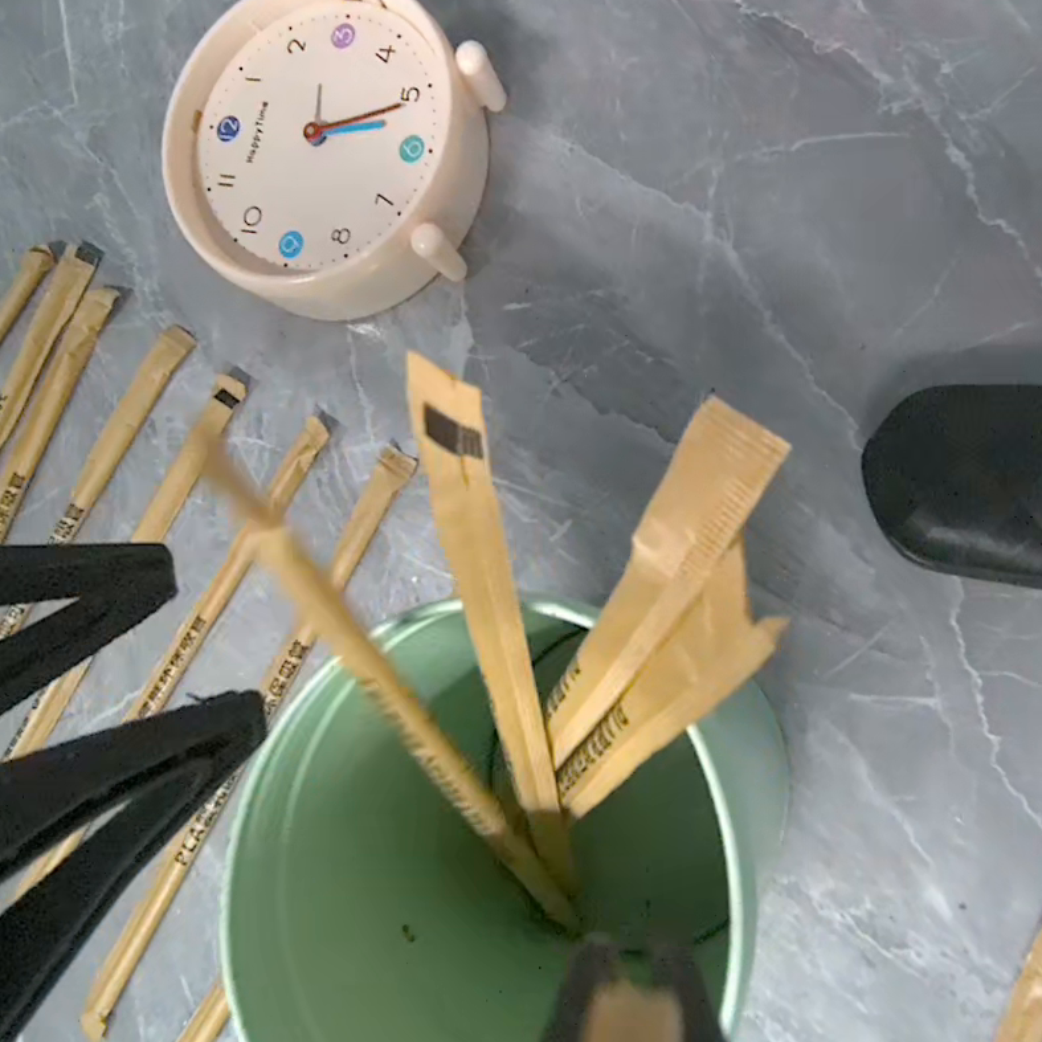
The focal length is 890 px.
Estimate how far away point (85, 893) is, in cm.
14.9
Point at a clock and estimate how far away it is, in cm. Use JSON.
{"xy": [323, 129], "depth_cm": 34.6}
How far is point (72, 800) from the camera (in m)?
0.135
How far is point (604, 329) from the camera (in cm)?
34.2
